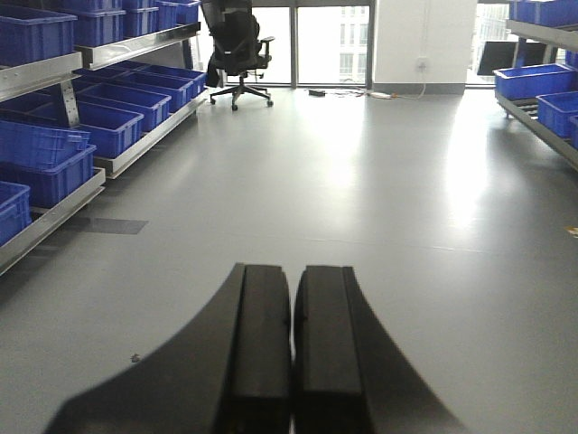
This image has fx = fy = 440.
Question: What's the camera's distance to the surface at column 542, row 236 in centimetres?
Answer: 199 cm

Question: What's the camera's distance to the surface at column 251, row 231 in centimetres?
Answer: 206 cm

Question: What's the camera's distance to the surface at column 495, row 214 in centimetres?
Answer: 218 cm

